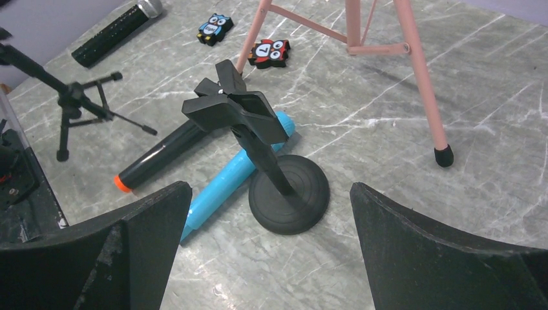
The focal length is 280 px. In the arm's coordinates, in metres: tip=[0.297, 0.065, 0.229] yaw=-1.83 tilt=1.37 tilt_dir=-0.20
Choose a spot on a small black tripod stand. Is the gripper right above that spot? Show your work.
Small black tripod stand: at (73, 100)
Spot straight below the gripper: (319, 253)
Gap right in the picture ≈ -0.316 m
Gap up in the picture ≈ 0.191 m
Picture right, in the arm's axes = (cos(yaw), sin(yaw)) = (cos(-1.83), sin(-1.83)) = (-0.256, -0.967)
Picture up, in the arm's axes = (-sin(yaw), cos(yaw)) = (0.967, -0.256)
Move = gap right · picture right + gap up · picture up = -0.316 · (-0.256, -0.967) + 0.191 · (0.967, -0.256) = (0.266, 0.257) m
New position = tip + move = (0.297, 0.065) + (0.266, 0.257) = (0.563, 0.322) m
Length of the move = √(0.266² + 0.257²) = 0.370 m
Lined up (within 0.02 m)? 0.370 ≥ 0.02, so no
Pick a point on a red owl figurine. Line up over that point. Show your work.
Red owl figurine: at (269, 54)
Spot straight below the gripper: (319, 253)
Gap right in the picture ≈ -0.065 m
Gap up in the picture ≈ 0.328 m
Picture right, in the arm's axes = (cos(yaw), sin(yaw)) = (cos(-1.83), sin(-1.83)) = (-0.256, -0.967)
Picture up, in the arm's axes = (-sin(yaw), cos(yaw)) = (0.967, -0.256)
Move = gap right · picture right + gap up · picture up = -0.065 · (-0.256, -0.967) + 0.328 · (0.967, -0.256) = (0.334, -0.021) m
New position = tip + move = (0.297, 0.065) + (0.334, -0.021) = (0.631, 0.044) m
Length of the move = √(0.334² + (-0.021)²) = 0.335 m
Already lined up (within 0.02 m)? 0.335 ≥ 0.02, so no
